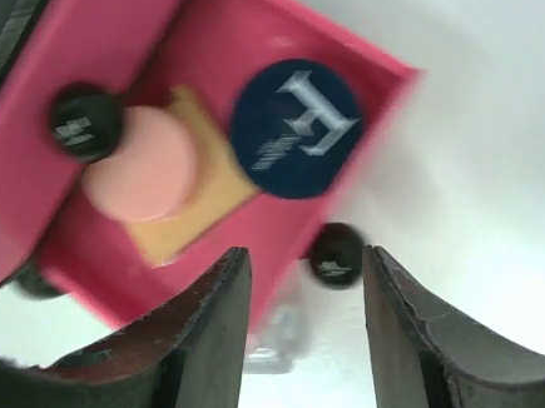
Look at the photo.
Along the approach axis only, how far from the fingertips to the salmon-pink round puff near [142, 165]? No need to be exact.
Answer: 0.09m
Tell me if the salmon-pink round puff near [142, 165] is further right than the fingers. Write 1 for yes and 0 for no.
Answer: 0
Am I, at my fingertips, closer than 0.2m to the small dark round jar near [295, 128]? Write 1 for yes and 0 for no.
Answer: 1
